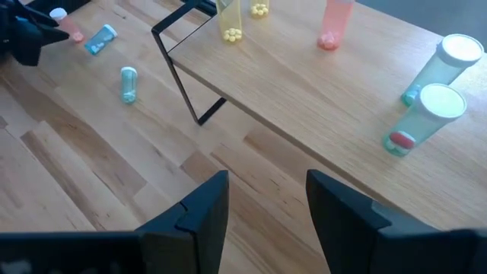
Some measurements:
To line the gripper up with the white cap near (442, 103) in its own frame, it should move 108mm to the right and 23mm up.
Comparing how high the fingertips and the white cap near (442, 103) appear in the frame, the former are lower.
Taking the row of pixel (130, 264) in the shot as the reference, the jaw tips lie above it.
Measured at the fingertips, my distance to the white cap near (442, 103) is 122mm.
